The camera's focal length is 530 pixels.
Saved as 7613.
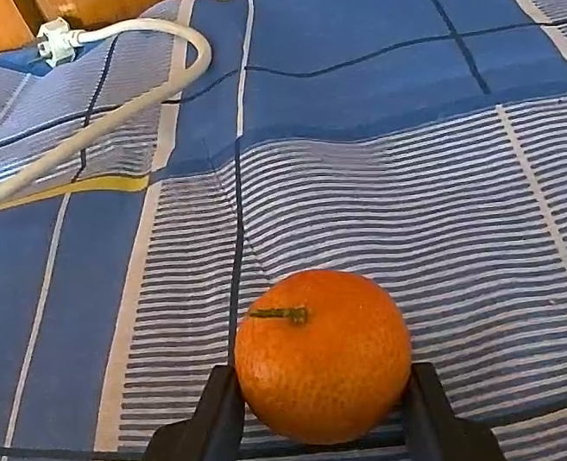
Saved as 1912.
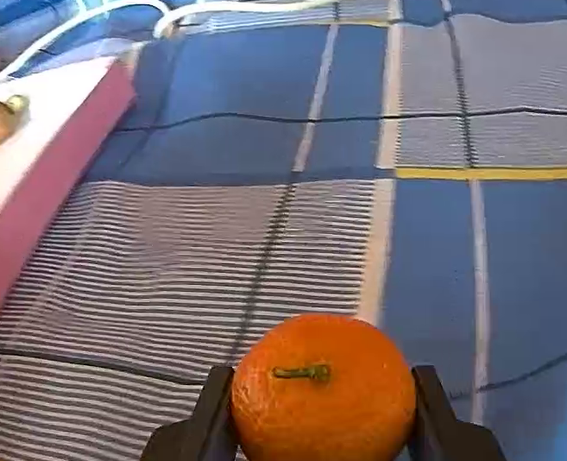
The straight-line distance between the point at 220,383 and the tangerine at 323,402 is 2.7 centimeters.
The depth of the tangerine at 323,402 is 9.5 centimeters.
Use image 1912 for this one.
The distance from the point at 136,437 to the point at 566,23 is 34.0 centimeters.
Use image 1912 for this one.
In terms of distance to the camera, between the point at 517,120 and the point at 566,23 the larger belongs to the point at 566,23.
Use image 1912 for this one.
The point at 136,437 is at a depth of 15.7 centimeters.
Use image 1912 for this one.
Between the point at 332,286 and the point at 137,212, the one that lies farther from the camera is the point at 137,212.
